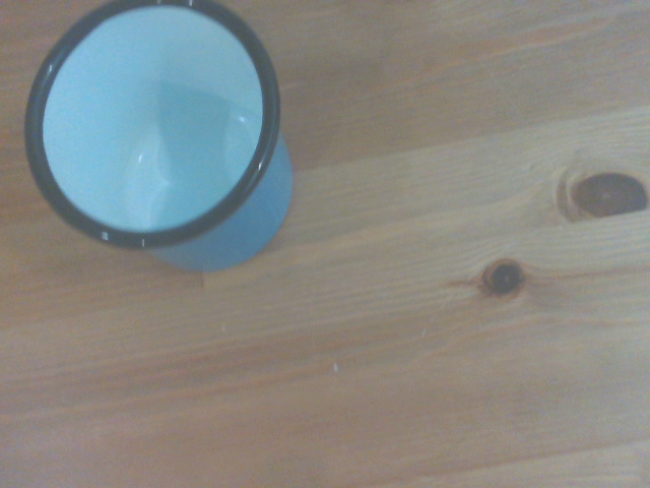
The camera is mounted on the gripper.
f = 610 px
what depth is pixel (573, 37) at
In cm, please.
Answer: 29.0 centimeters
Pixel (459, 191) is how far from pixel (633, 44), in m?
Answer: 0.106 meters
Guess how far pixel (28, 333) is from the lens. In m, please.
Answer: 0.287 meters
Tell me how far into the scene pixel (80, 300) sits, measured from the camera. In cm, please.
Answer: 28.8 centimeters
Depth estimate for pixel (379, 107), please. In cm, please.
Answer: 29.3 centimeters
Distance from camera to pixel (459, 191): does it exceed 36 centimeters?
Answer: No
